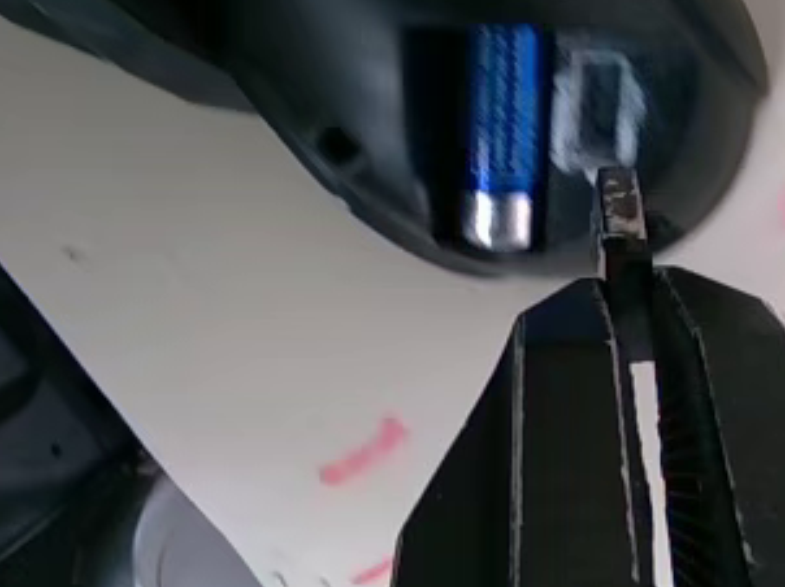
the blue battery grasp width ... 1 cm
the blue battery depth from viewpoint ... 13 cm
